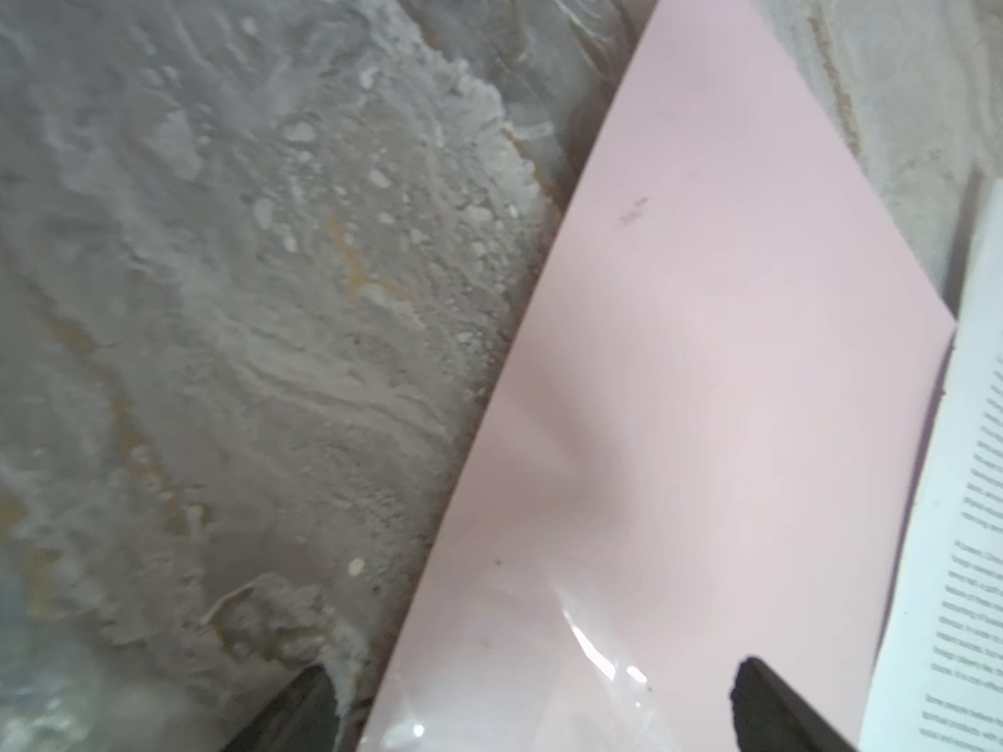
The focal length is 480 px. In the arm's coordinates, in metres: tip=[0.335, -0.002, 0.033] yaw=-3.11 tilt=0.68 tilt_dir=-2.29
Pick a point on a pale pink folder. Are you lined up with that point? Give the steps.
Pale pink folder: pixel (670, 532)
Where the gripper would land if lowered vertically: (482, 644)
Error right in the image ≈ 0.059 m
Error up in the image ≈ 0.020 m
Image right, in the arm's axes = (cos(yaw), sin(yaw)) = (cos(-3.11), sin(-3.11)) = (-1.000, -0.032)
Image up, in the arm's axes = (-sin(yaw), cos(yaw)) = (0.032, -1.000)
Move = error right * image right + error up * image up = 0.059 * (-1.000, -0.032) + 0.020 * (0.032, -1.000) = (-0.058, -0.022) m
Target = tip + move = (0.335, -0.002) + (-0.058, -0.022) = (0.277, -0.024) m
Distance to move = sqrt((-0.058)^2 + (-0.022)^2) = 0.062 m
Lined up (within 0.02 m)? 0.062 >= 0.02, so no
